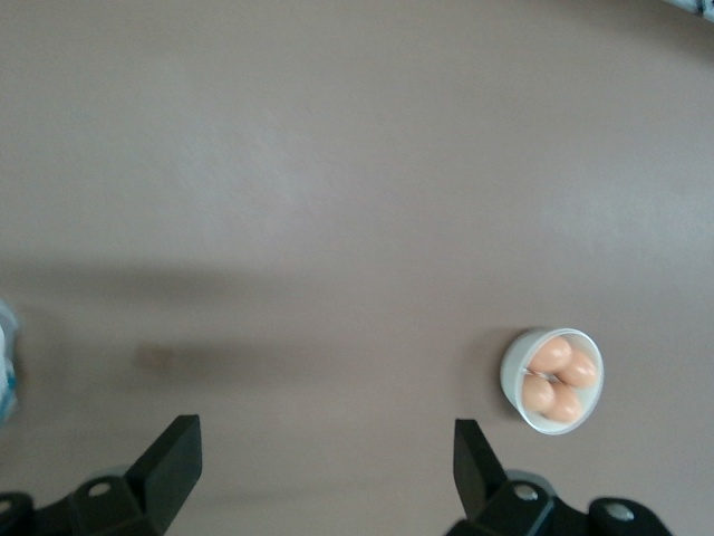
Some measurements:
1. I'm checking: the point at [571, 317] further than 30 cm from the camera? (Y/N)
Y
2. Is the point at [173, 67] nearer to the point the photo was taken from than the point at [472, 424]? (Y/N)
N
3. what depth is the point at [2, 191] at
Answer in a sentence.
From the viewpoint of this photo, the point at [2, 191] is 32.7 cm away.
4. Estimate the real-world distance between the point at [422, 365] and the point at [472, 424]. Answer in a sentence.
Going straight from the point at [422, 365] to the point at [472, 424] covers 33.6 cm.
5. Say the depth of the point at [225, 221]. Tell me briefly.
The point at [225, 221] sits 38.4 cm from the camera.
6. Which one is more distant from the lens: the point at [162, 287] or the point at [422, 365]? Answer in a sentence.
Comparing how far the point at [162, 287] and the point at [422, 365] are from the camera, the farther is the point at [422, 365].
